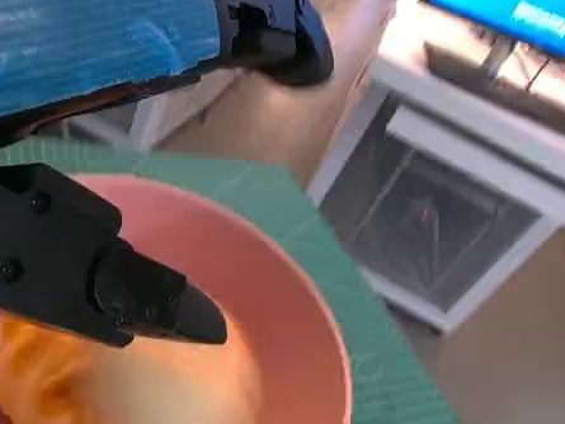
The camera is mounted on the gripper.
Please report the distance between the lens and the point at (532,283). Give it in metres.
2.2
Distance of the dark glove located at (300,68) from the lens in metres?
no dark glove in view
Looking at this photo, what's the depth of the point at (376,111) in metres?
1.3
